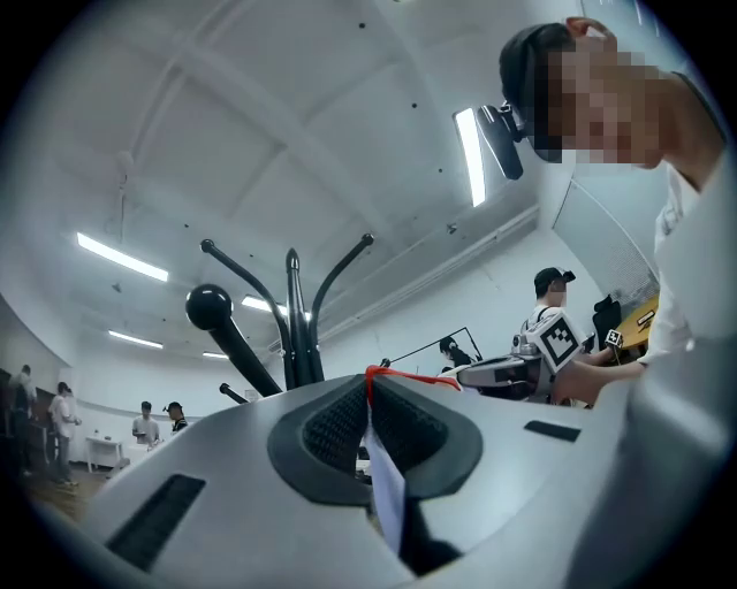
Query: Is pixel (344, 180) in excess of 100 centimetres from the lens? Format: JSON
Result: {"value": true}
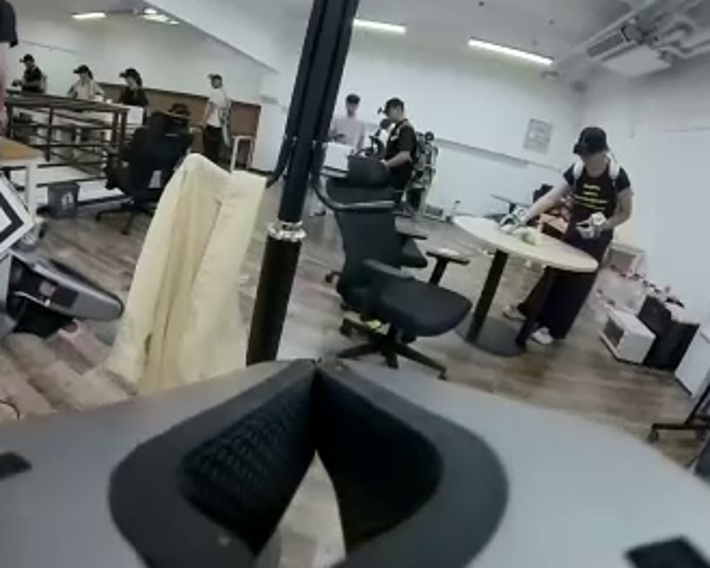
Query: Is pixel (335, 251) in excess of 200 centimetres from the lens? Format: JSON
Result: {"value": true}
